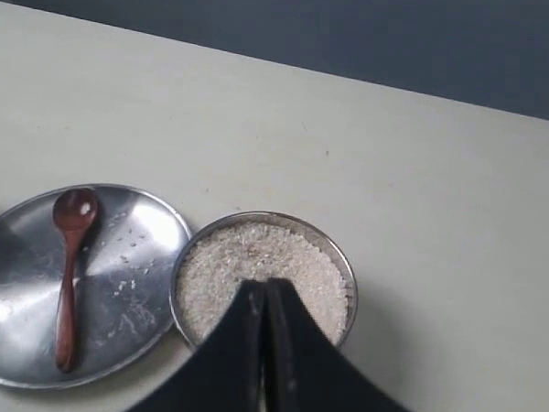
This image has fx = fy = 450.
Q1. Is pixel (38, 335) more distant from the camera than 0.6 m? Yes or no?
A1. no

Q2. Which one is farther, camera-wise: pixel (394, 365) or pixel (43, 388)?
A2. pixel (394, 365)

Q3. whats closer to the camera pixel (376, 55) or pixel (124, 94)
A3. pixel (124, 94)

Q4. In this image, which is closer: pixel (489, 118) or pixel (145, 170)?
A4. pixel (145, 170)

